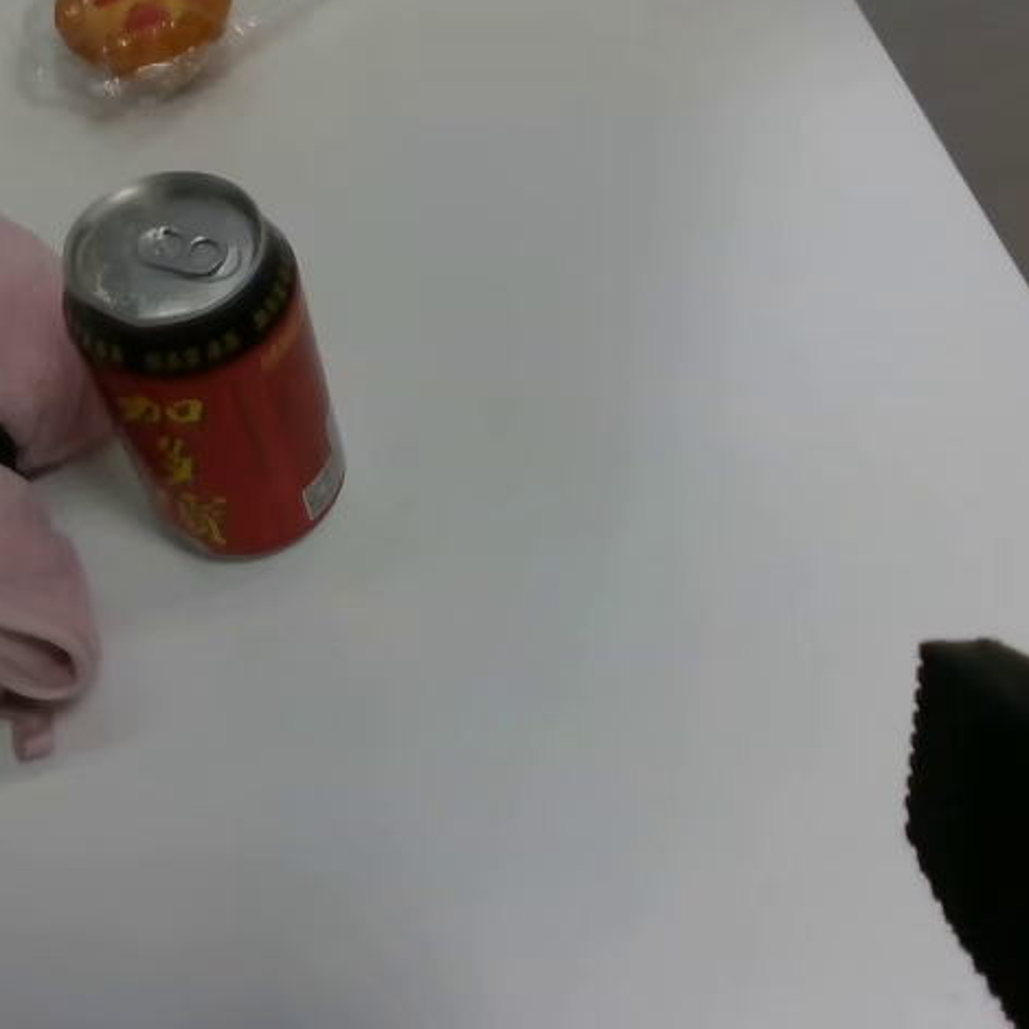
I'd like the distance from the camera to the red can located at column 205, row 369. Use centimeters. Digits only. 31.8
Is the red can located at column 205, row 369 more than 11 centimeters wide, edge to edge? Nope.
